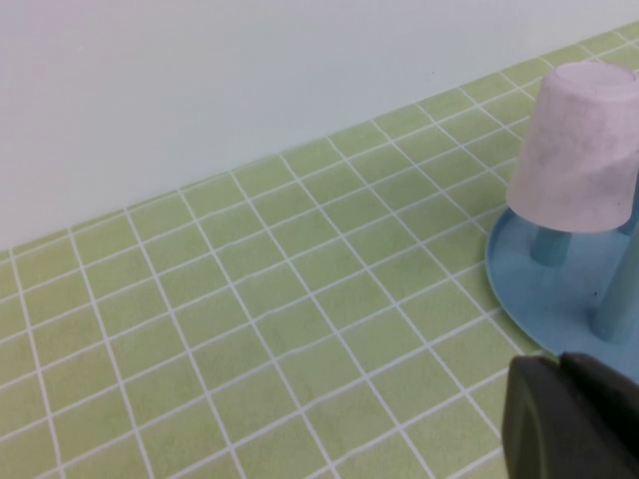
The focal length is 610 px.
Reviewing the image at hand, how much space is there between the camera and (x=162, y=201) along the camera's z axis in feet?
1.997

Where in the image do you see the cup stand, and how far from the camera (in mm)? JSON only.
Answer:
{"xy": [544, 289], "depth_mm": 484}

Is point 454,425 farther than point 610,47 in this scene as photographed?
No

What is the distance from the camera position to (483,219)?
1.805 ft

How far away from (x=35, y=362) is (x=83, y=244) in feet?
0.429

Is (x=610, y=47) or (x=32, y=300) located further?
(x=610, y=47)

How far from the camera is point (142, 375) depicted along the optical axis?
1.516 feet

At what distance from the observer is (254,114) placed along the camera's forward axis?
603 millimetres

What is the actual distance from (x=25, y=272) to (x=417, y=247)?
353mm

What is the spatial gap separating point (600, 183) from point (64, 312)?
1.397 feet

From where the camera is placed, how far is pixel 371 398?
429 mm

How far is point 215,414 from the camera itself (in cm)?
43.2

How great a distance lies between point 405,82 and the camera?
0.667 meters

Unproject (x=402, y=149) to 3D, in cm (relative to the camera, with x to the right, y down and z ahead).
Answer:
(8.5, -10.1, 63.5)

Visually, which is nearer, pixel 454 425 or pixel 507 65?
pixel 454 425

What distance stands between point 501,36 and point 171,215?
0.416m

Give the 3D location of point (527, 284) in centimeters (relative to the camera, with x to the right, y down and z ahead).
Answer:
(16.5, 3.1, 48.8)

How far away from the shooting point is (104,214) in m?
0.600
